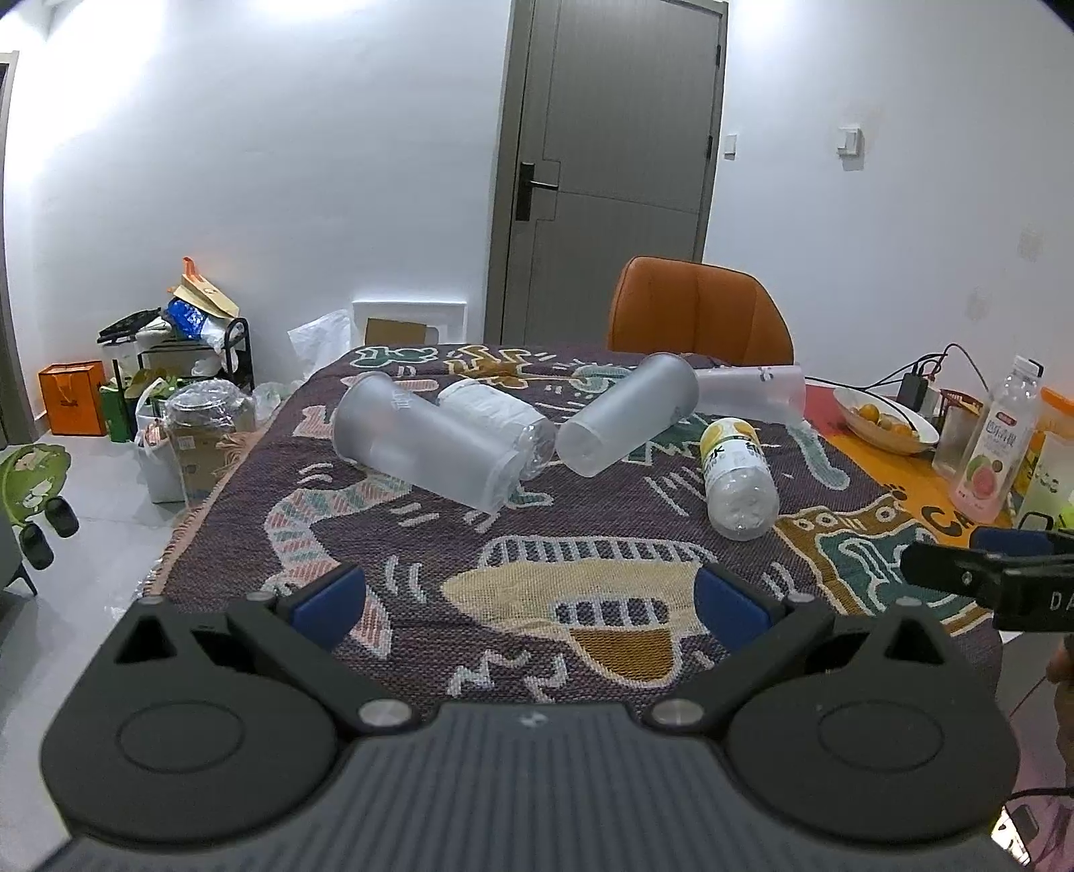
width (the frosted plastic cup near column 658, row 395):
63mm.
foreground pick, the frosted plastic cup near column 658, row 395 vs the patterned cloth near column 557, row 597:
The patterned cloth.
